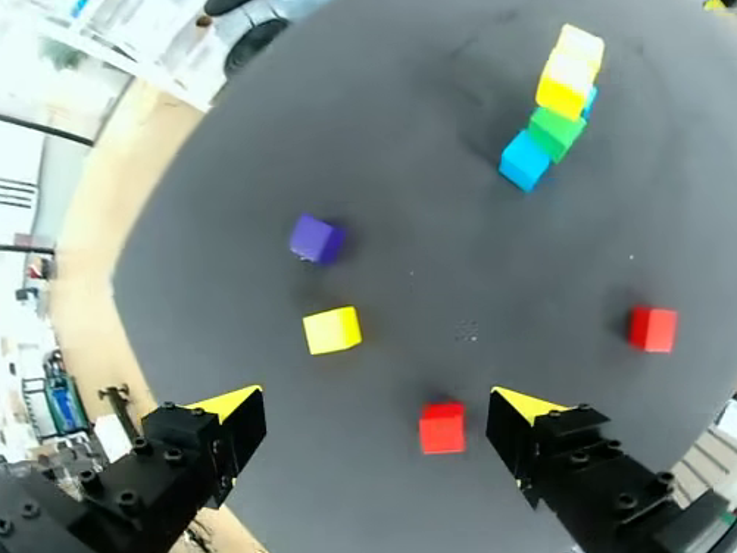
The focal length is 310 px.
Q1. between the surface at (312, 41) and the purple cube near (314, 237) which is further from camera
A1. the surface at (312, 41)

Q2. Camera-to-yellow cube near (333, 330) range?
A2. 22.9 centimeters

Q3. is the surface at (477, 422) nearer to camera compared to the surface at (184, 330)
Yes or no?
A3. yes

